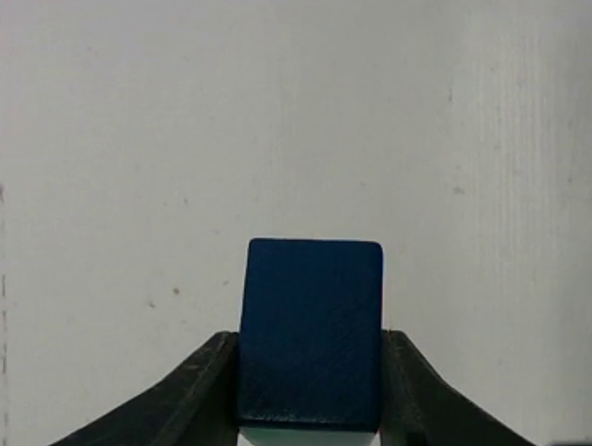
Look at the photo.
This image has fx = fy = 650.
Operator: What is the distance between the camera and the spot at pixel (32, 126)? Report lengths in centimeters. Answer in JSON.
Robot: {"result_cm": 58.0}
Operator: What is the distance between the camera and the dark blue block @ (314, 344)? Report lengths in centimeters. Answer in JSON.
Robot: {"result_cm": 13.6}
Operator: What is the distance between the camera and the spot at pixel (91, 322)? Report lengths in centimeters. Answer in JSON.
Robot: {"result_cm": 54.0}
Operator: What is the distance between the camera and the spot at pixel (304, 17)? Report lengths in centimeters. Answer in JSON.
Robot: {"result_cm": 46.7}
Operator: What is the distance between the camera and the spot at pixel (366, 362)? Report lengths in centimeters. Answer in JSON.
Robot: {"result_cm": 13.4}
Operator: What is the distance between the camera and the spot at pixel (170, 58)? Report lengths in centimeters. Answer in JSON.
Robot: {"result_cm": 51.7}
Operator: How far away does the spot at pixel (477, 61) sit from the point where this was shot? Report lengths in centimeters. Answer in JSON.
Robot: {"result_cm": 41.0}
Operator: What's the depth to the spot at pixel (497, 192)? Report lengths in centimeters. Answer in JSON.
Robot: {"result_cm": 39.8}
